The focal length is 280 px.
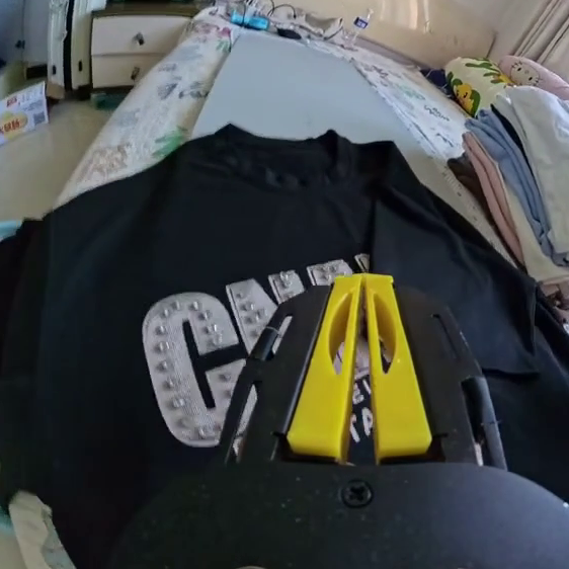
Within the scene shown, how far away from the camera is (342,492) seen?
0.05 m

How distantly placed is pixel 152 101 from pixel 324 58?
735mm

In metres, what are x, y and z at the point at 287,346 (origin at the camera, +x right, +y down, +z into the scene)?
(0.000, 0.019, 0.090)

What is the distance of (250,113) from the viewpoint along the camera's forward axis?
42.3 cm

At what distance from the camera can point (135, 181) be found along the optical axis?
0.30 metres

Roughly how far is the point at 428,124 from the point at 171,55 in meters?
0.77

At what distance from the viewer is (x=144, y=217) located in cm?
26.5

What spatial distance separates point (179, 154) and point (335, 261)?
0.23 meters

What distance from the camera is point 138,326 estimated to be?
0.669 ft

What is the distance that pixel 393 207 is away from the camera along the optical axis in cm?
34.0

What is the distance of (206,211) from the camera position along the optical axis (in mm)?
278

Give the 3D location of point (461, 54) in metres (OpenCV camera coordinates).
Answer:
(1.190, -1.750, 1.392)

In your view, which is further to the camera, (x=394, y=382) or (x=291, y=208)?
(x=291, y=208)

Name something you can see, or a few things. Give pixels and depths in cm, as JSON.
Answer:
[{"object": "bed", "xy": [143, 124], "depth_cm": 38.8}, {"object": "grey mat", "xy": [279, 89], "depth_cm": 52.0}, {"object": "black t-shirt", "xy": [178, 261], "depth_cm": 24.0}]

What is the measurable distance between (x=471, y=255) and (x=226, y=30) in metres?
1.16

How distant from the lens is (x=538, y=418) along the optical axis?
0.19 meters

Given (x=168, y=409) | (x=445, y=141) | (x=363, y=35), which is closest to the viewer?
(x=168, y=409)

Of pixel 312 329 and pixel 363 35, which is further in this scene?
pixel 363 35
